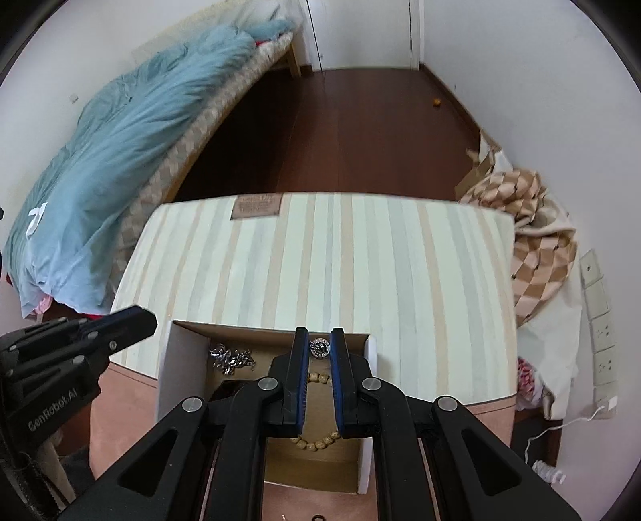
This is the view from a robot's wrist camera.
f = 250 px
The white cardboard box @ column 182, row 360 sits 7.9 inches from the camera.
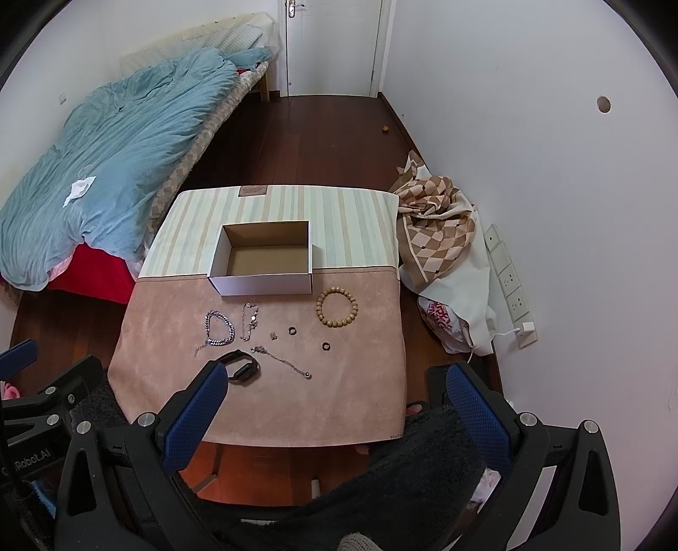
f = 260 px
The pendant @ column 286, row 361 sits 16.5 inches from the camera.
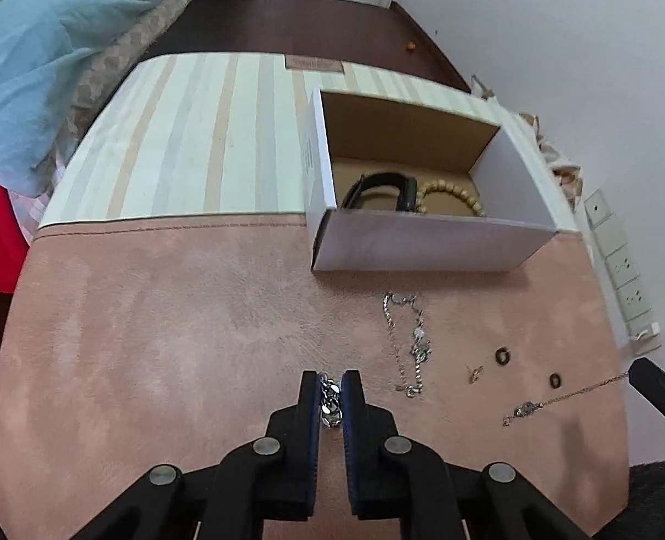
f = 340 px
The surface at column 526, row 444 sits 7.9 inches from the camera.
